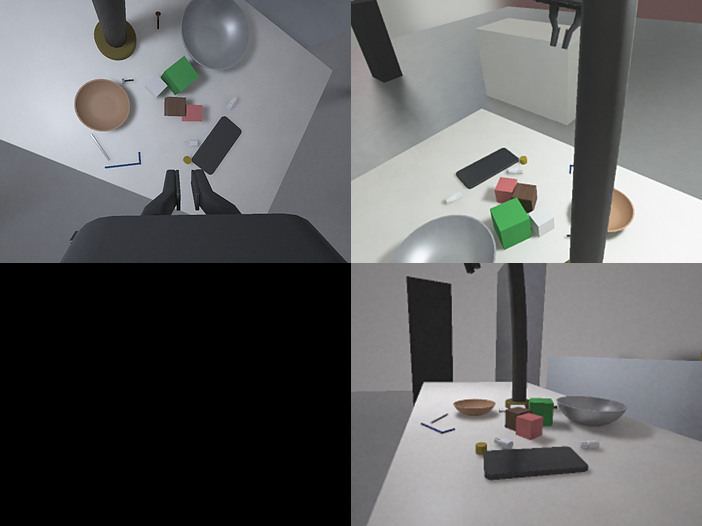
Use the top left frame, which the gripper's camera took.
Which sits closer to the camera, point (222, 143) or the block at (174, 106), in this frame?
The block at (174, 106) is nearer.
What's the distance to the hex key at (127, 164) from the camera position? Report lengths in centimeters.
44.3 centimeters, roughly.
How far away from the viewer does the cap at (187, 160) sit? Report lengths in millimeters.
Somewhere near 468 millimeters.
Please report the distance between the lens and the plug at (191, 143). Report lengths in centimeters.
Somewhere near 46.8 centimeters.
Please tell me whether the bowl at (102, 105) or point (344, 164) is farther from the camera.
Point (344, 164).
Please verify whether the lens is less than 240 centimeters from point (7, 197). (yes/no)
yes
